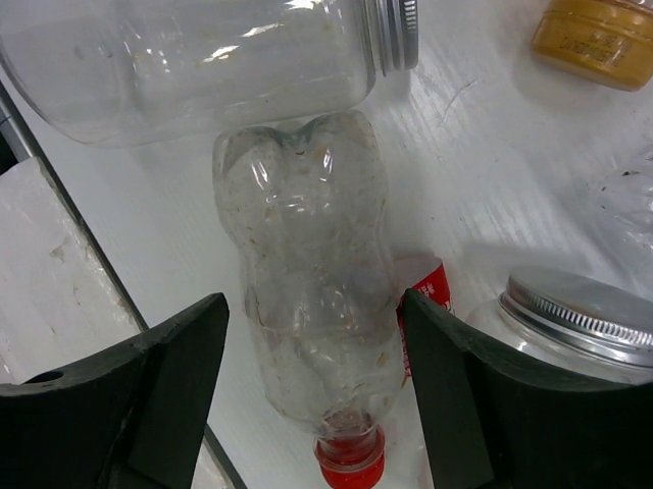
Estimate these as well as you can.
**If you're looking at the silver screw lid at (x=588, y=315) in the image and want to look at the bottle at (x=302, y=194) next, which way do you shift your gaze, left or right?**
Left.

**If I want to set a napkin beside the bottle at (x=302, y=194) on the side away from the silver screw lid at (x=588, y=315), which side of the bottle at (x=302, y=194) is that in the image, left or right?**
Left.

